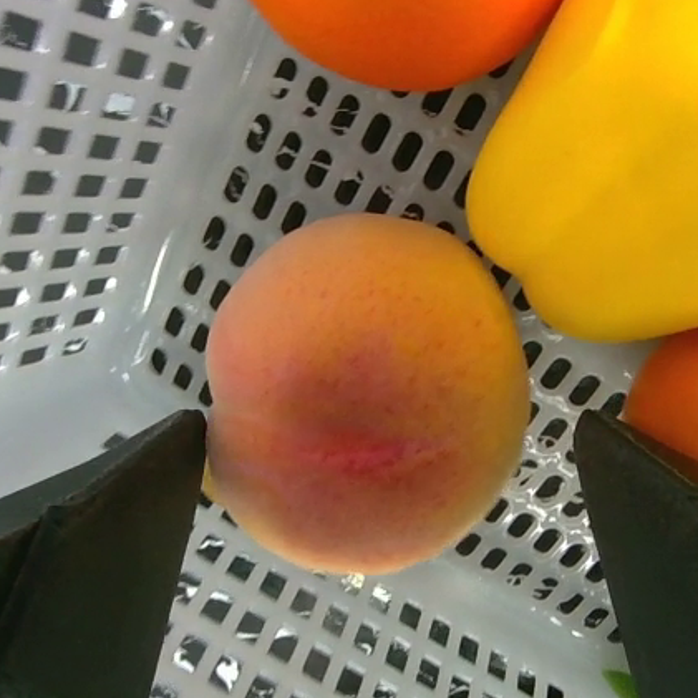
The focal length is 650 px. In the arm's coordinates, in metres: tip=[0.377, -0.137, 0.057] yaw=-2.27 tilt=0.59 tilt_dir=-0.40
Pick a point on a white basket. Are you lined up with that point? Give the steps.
White basket: pixel (93, 136)
Going straight down, the gripper lands at: (388, 428)
Gap right in the picture ≈ -0.074 m
Gap up in the picture ≈ 0.065 m
Picture right, in the arm's axes = (cos(yaw), sin(yaw)) = (cos(-2.27), sin(-2.27)) = (-0.644, -0.765)
Picture up, in the arm's axes = (-sin(yaw), cos(yaw)) = (0.765, -0.644)
Move = gap right × picture right + gap up × picture up = -0.074 × (-0.644, -0.765) + 0.065 × (0.765, -0.644) = (0.097, 0.015) m
Target = tip + move = (0.377, -0.137) + (0.097, 0.015) = (0.474, -0.122) m
Distance to move = √(0.097² + 0.015²) = 0.098 m
Lined up (within 0.02 m)? 0.098 ≥ 0.02, so no
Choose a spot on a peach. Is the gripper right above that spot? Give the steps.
Peach: pixel (365, 360)
Going straight down, the gripper lands at: (388, 428)
Gap right in the picture ≈ -0.002 m
Gap up in the picture ≈ 0.021 m
Picture right, in the arm's axes = (cos(yaw), sin(yaw)) = (cos(-2.27), sin(-2.27)) = (-0.644, -0.765)
Picture up, in the arm's axes = (-sin(yaw), cos(yaw)) = (0.765, -0.644)
Move = gap right × picture right + gap up × picture up = -0.002 × (-0.644, -0.765) + 0.021 × (0.765, -0.644) = (0.017, -0.012) m
Target = tip + move = (0.377, -0.137) + (0.017, -0.012) = (0.394, -0.149) m
Distance to move = √(0.017² + (-0.012)²) = 0.021 m
Lined up (within 0.02 m)? 0.021 ≥ 0.02, so no
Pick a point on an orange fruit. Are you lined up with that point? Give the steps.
Orange fruit: pixel (402, 14)
Going straight down, the gripper lands at: (388, 428)
Gap right in the picture ≈ 0.005 m
Gap up in the picture ≈ 0.084 m
Picture right, in the arm's axes = (cos(yaw), sin(yaw)) = (cos(-2.27), sin(-2.27)) = (-0.644, -0.765)
Picture up, in the arm's axes = (-sin(yaw), cos(yaw)) = (0.765, -0.644)
Move = gap right × picture right + gap up × picture up = 0.005 × (-0.644, -0.765) + 0.084 × (0.765, -0.644) = (0.061, -0.058) m
Target = tip + move = (0.377, -0.137) + (0.061, -0.058) = (0.438, -0.195) m
Distance to move = √(0.061² + (-0.058)²) = 0.084 m
Lined up (within 0.02 m)? 0.084 ≥ 0.02, so no
